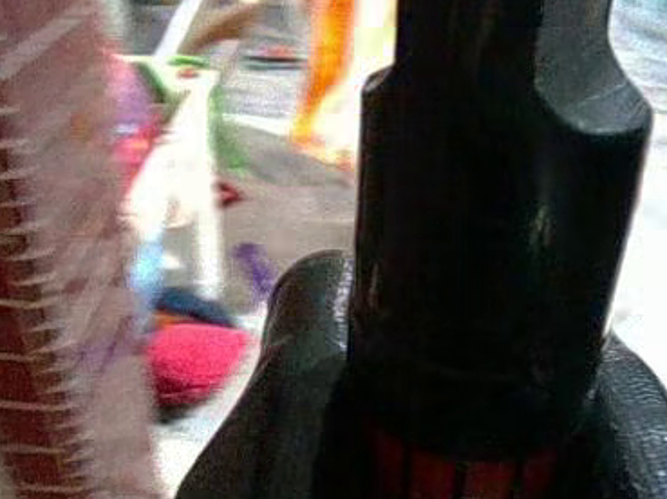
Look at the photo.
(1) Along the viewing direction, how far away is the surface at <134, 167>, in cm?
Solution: It's roughly 81.1 cm from the lens.
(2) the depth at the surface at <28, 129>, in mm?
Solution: That's 432 mm.
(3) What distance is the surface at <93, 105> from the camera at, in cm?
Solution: Approximately 53.4 cm.
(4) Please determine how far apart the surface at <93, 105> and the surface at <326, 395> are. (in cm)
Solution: I'd say 51.0 cm.
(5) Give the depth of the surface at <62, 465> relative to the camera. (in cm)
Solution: 57.4 cm.
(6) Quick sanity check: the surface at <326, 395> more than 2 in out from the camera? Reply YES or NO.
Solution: YES
